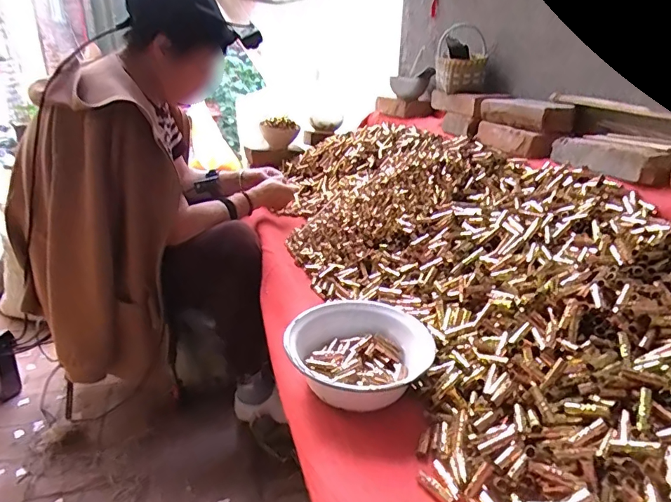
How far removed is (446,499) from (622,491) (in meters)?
0.150

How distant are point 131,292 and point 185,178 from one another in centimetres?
40.5

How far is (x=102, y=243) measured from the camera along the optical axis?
41.33 inches

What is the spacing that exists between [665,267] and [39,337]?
132.0cm

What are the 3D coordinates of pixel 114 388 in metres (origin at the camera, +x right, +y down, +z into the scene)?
(-0.554, 0.345, 1.154)

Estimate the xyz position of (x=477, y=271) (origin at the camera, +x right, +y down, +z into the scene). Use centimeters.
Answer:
(21.1, 3.1, 68.6)

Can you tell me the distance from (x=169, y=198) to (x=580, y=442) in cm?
82.1

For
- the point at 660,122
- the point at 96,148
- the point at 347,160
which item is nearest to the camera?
the point at 660,122

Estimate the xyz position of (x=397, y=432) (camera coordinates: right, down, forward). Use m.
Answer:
(0.068, 0.201, 0.509)

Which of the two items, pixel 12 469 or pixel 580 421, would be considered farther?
pixel 12 469

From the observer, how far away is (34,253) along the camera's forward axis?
1.147 metres

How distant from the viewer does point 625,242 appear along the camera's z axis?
0.608 meters

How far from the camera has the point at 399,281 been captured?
0.755m

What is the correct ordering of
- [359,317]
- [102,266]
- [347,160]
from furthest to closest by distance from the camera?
[347,160] → [102,266] → [359,317]

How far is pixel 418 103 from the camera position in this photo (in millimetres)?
1491

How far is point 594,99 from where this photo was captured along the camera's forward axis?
0.882 metres

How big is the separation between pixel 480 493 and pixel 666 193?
531 millimetres

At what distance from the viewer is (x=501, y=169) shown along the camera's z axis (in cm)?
91.6

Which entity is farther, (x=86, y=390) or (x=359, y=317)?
(x=86, y=390)

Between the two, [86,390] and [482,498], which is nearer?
[482,498]

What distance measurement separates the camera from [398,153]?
1158 mm

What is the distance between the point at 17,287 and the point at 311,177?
0.989m

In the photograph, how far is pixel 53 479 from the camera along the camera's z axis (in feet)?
3.196
